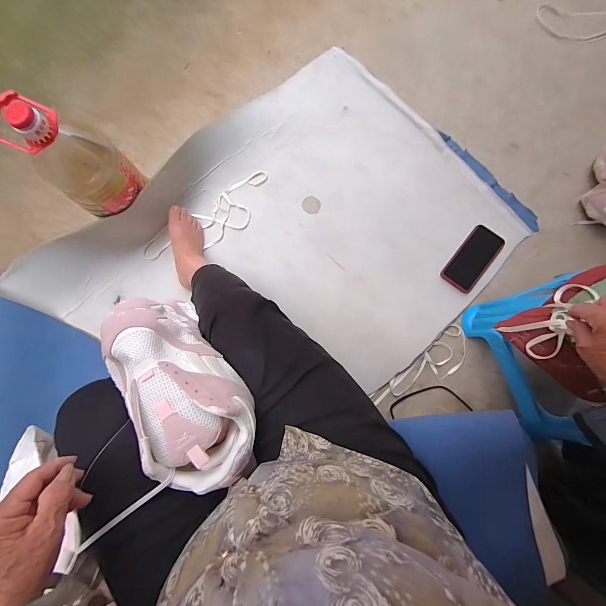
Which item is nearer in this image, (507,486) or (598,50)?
(507,486)

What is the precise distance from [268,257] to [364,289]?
249 mm

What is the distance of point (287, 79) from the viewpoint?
0.864 m

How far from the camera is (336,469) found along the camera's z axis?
323 mm

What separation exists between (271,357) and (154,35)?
104.5cm

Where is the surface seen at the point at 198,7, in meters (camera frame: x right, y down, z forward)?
(-0.307, -0.870, 0.914)

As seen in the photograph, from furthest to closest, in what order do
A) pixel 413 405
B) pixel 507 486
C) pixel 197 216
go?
pixel 197 216, pixel 413 405, pixel 507 486

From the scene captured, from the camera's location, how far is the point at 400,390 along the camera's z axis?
0.722 meters

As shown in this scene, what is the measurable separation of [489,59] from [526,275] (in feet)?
1.984

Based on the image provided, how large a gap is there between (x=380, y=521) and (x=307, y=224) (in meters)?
0.662

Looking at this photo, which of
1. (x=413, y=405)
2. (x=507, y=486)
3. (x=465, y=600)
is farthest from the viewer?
(x=413, y=405)

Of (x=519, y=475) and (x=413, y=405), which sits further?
(x=413, y=405)

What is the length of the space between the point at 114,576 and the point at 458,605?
347 millimetres

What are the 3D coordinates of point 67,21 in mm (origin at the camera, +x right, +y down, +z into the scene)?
(-697, -832, 917)

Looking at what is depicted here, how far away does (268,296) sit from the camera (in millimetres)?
743

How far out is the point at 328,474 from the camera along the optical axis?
315 millimetres

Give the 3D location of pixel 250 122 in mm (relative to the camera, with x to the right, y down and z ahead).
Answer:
(-138, -474, 816)

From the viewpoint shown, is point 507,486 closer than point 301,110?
Yes

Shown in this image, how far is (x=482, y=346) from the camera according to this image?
0.732 m

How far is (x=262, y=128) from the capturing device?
825 mm

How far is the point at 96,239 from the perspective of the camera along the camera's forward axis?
0.755 metres

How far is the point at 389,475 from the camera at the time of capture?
13.34 inches

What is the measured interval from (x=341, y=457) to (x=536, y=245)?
0.749 metres
